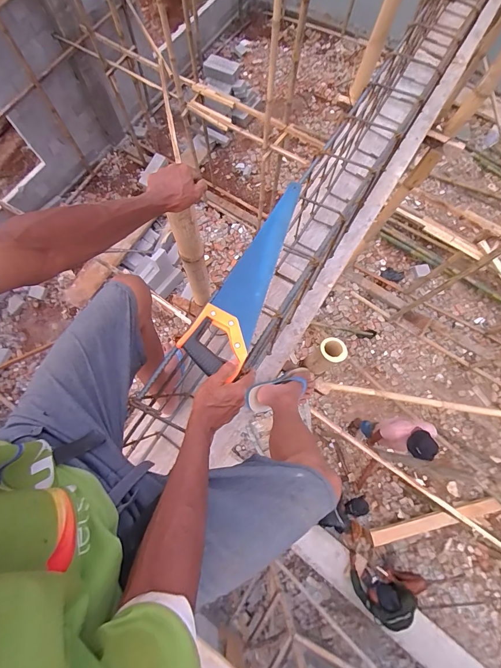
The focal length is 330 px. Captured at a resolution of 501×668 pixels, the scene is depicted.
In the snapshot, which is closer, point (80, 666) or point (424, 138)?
point (80, 666)

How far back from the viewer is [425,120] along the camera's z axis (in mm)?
1441

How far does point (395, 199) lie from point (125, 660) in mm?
2213

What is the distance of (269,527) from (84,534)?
0.283 meters

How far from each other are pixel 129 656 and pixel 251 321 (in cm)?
44.9

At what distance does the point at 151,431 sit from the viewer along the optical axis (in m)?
1.007

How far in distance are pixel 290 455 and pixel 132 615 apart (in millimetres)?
432

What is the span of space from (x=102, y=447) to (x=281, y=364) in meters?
0.701

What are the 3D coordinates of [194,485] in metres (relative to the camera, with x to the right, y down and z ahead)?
(-0.075, 0.194, 0.452)

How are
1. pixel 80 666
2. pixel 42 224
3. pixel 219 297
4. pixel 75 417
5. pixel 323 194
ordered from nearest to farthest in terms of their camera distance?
1. pixel 80 666
2. pixel 42 224
3. pixel 75 417
4. pixel 219 297
5. pixel 323 194

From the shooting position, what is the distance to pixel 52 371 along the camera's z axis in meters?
0.539

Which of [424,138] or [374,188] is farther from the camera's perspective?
[424,138]

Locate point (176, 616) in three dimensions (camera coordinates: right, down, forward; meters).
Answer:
(-0.069, 0.254, 0.326)

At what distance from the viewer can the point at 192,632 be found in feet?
1.081

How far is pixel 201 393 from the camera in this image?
0.551 meters

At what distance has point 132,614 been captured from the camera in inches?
12.49

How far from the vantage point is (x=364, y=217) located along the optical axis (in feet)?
4.127

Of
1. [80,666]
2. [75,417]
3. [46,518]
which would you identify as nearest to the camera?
[80,666]

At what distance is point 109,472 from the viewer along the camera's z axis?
0.489 meters

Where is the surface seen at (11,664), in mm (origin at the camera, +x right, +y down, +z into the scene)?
(-123, 168, 182)

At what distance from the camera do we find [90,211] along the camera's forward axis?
398 millimetres

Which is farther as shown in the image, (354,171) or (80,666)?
(354,171)

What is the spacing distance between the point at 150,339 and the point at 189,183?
0.379m
